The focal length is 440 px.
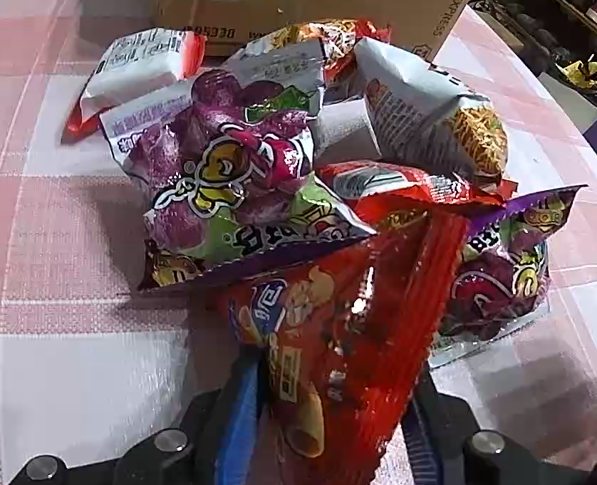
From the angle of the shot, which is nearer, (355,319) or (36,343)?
(355,319)

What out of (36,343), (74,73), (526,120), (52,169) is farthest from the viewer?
(526,120)

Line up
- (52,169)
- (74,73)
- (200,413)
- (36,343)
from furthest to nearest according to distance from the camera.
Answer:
(74,73)
(52,169)
(36,343)
(200,413)

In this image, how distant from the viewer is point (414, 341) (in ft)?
0.266

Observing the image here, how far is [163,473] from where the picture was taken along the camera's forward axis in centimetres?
6.7

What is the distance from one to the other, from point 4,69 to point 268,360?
205mm

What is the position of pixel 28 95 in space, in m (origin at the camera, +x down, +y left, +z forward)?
(-0.071, 0.132, 0.175)

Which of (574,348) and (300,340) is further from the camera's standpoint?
(574,348)

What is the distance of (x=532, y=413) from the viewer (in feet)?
0.495

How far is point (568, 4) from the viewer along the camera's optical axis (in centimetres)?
168.7

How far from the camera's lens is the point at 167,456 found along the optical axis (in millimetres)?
71

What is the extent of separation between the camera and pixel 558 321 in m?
0.183

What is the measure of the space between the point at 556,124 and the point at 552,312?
0.647ft

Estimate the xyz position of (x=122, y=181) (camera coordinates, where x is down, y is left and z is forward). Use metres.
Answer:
(-0.024, 0.070, 0.163)

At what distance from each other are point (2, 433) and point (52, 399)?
21 millimetres

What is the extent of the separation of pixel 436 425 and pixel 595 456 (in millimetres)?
134

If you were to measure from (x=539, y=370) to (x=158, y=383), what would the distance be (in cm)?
15.3

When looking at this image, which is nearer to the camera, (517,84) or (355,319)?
(355,319)

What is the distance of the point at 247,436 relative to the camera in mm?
88

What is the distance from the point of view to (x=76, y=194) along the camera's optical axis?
15.4 centimetres

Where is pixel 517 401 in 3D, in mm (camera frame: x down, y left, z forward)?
(65, -88, 153)

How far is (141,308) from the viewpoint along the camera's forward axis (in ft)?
0.453
